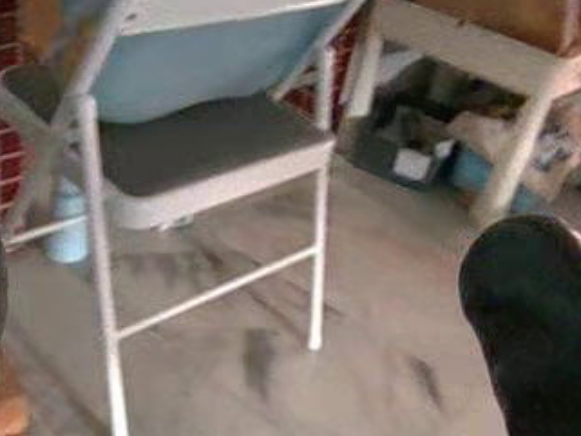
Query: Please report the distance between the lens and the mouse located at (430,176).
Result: Not in this picture
